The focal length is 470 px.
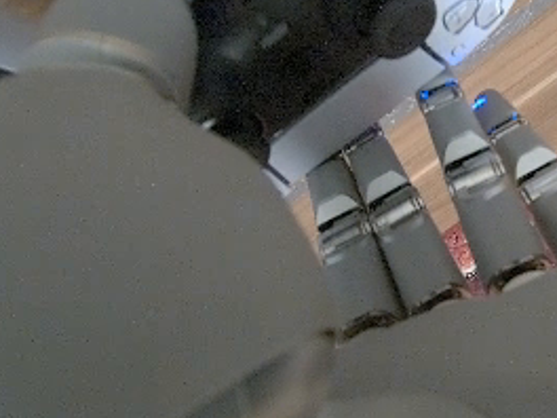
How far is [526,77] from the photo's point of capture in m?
0.341

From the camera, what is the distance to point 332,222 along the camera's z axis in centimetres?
12.1

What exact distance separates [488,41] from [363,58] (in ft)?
0.739

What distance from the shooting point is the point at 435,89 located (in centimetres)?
12.2

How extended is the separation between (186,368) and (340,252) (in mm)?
67

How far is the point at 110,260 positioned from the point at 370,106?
0.280ft

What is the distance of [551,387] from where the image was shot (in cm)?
5.2

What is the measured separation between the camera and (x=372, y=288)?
103mm

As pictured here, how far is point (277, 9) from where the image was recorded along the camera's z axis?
0.106 m

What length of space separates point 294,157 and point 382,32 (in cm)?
4.6

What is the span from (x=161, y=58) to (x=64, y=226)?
33mm

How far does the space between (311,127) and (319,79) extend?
14 mm

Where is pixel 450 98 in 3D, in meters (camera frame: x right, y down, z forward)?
(0.046, -0.028, 0.120)

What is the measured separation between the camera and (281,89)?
0.118 m

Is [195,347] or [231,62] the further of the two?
[231,62]

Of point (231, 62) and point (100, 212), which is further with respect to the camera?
point (231, 62)

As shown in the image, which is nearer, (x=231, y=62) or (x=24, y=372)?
(x=24, y=372)

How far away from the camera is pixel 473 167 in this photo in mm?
104

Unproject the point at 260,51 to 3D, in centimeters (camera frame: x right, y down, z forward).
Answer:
(-0.3, -3.3, 11.2)

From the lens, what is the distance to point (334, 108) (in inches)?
4.84

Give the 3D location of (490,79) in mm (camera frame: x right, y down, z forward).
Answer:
(159, -91, 328)
